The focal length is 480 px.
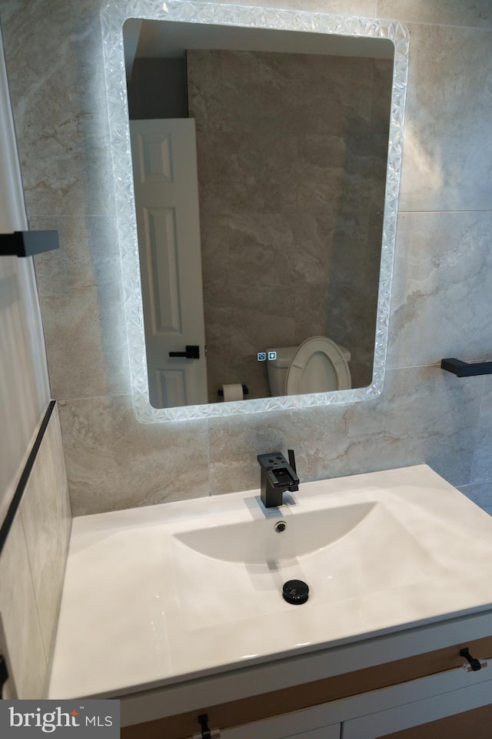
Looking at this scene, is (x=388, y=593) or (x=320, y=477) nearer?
(x=388, y=593)

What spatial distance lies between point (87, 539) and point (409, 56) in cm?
137

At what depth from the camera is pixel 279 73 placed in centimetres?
106

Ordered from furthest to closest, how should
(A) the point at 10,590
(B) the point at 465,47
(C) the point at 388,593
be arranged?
(B) the point at 465,47 → (C) the point at 388,593 → (A) the point at 10,590

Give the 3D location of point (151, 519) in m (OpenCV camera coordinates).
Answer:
(-0.24, 0.38, 1.19)

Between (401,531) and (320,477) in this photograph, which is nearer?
(401,531)

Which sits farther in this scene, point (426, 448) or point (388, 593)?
point (426, 448)

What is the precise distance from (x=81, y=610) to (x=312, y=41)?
1.30 m

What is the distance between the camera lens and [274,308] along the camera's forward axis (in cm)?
117

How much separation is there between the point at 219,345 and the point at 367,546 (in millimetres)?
623

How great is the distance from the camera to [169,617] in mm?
894

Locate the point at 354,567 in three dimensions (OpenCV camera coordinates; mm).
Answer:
(263, 481, 1158)

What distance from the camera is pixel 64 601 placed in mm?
941

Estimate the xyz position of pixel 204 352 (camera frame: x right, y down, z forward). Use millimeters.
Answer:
(-101, -40, 1150)

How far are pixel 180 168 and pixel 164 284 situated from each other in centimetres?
25

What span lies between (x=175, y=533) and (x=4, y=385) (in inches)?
23.2

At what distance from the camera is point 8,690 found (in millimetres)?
596

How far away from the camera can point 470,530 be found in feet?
3.73

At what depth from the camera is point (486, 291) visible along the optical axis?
1350 mm

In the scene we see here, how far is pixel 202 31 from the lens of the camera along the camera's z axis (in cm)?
101

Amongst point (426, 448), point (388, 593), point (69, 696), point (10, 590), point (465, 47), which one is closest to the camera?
point (10, 590)

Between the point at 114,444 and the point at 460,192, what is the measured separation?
1100 mm

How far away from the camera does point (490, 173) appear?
1260mm
